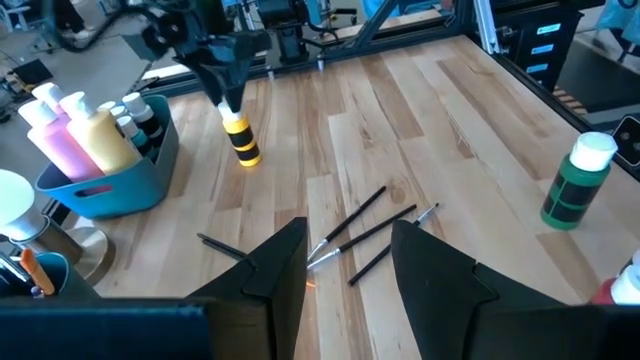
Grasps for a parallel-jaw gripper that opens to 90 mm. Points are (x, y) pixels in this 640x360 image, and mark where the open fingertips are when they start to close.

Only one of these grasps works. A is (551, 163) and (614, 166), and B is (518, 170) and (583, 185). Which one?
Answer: A

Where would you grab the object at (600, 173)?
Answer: [[548, 159], [623, 181]]

